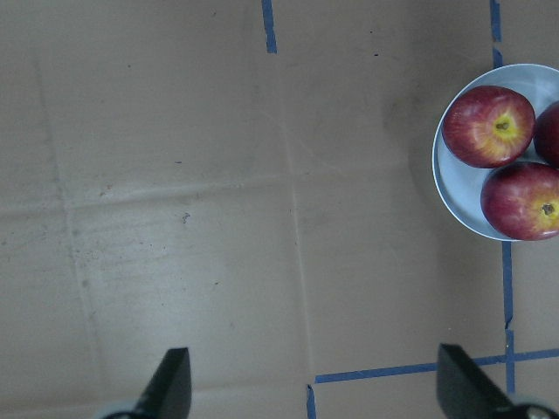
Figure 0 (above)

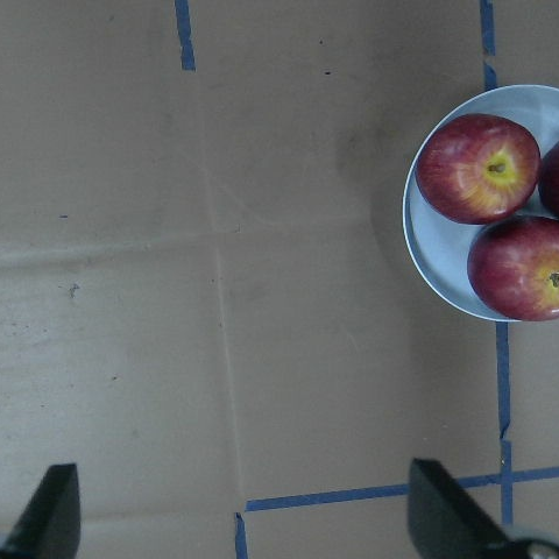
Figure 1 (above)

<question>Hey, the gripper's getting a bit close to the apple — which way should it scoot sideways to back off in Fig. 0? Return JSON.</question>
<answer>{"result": "left"}</answer>
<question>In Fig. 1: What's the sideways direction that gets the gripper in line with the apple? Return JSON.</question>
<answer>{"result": "right"}</answer>
